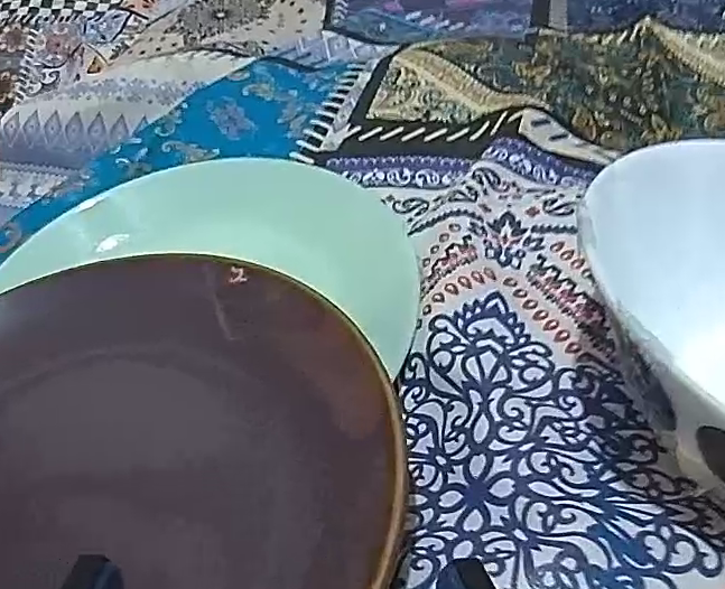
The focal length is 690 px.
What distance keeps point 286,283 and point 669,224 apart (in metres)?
0.11

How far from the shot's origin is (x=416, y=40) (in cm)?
40.4

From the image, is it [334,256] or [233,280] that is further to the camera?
[334,256]

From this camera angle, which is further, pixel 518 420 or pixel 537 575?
pixel 518 420

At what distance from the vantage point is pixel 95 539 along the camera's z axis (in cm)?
15.1

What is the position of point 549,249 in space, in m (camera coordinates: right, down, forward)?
(0.061, -0.016, 0.222)

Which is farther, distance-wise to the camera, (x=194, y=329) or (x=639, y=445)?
(x=194, y=329)

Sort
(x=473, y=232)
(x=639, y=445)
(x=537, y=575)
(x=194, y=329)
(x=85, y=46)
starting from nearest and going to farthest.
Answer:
1. (x=537, y=575)
2. (x=639, y=445)
3. (x=194, y=329)
4. (x=473, y=232)
5. (x=85, y=46)

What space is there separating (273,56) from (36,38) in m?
0.51

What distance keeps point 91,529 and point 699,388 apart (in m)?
0.14

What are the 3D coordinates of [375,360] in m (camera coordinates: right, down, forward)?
(0.003, 0.016, 0.167)

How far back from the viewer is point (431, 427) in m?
0.18

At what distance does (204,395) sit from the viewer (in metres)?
0.18

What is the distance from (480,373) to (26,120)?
0.43m

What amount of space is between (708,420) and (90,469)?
149 millimetres

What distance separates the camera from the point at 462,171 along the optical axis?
269 mm

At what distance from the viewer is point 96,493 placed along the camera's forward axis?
0.16 meters

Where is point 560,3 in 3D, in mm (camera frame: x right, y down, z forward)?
(147, -214, 459)

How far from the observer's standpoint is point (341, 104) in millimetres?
333

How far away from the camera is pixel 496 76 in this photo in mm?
339

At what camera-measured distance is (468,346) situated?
0.20 meters

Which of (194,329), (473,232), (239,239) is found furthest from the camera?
(239,239)

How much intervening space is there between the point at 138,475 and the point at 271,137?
0.654ft
